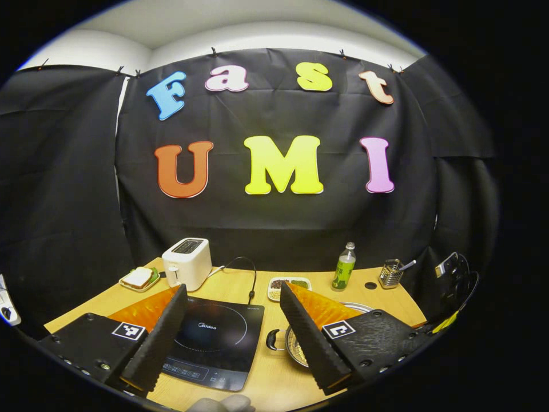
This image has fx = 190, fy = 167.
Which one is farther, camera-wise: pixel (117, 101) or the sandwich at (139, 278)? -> Of pixel (117, 101) and the sandwich at (139, 278), the more remote from the camera is pixel (117, 101).
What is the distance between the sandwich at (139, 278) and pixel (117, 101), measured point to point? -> The real-world distance between the sandwich at (139, 278) and pixel (117, 101) is approximately 109.5 centimetres.
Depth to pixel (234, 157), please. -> The camera sees pixel (234, 157) at a depth of 74.3 centimetres.
